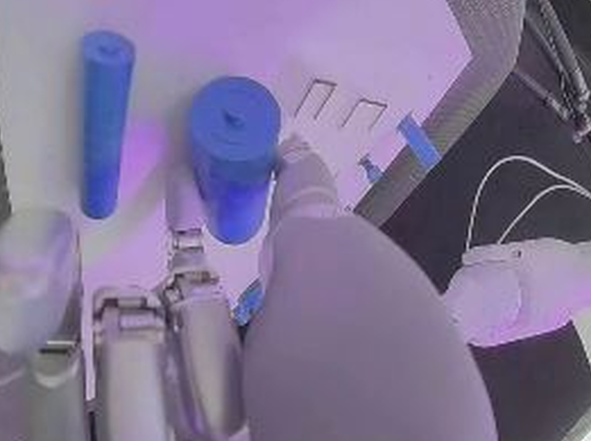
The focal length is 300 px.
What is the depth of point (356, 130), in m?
0.169
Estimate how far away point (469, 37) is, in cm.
22.2
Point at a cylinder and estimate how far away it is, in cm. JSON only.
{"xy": [107, 59], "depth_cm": 6.2}
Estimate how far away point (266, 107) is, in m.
0.105
